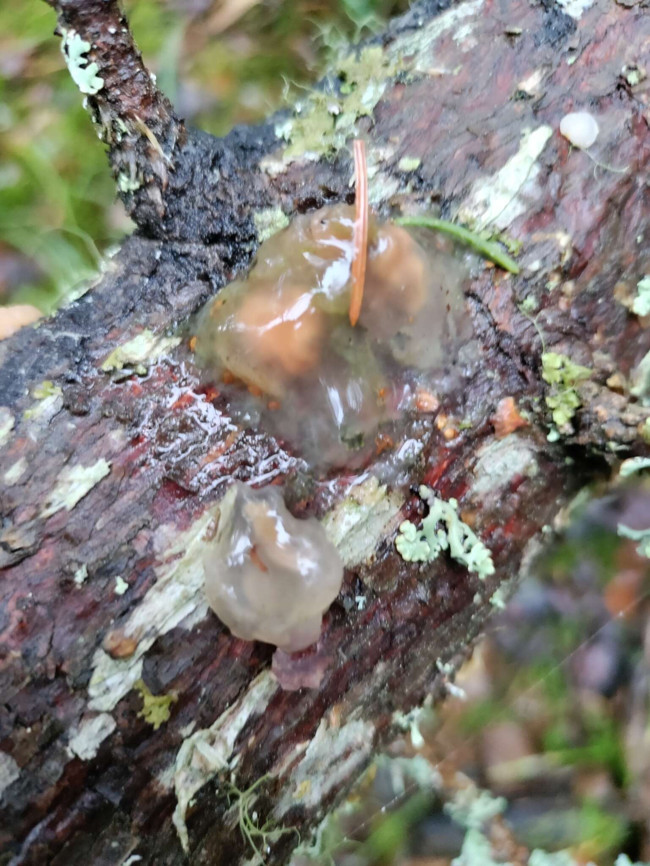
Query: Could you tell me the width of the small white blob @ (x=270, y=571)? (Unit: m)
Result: To fit around the small white blob @ (x=270, y=571), the fingers should spread 0.011 m.
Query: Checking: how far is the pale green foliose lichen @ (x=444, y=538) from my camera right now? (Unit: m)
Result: The pale green foliose lichen @ (x=444, y=538) sits 0.077 m from the camera.
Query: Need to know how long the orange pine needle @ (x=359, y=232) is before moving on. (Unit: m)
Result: Taking its longest dimension, the orange pine needle @ (x=359, y=232) measures about 0.016 m.
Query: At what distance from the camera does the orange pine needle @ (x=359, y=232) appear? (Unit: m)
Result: The range from the camera to the orange pine needle @ (x=359, y=232) is 0.069 m.
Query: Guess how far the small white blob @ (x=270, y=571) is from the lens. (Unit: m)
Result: The distance between the lens and the small white blob @ (x=270, y=571) is 0.068 m.
